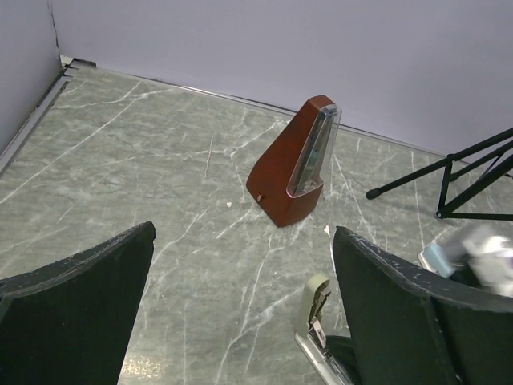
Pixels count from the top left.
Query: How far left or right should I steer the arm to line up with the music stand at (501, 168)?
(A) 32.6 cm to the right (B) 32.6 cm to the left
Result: A
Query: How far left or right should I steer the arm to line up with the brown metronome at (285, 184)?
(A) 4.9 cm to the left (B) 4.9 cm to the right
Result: B
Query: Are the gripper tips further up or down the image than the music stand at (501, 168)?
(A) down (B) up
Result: A
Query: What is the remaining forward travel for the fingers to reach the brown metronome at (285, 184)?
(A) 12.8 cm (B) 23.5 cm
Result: B
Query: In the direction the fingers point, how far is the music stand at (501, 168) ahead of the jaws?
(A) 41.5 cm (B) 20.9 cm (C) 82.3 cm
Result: B
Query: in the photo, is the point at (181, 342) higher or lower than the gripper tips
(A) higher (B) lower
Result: B
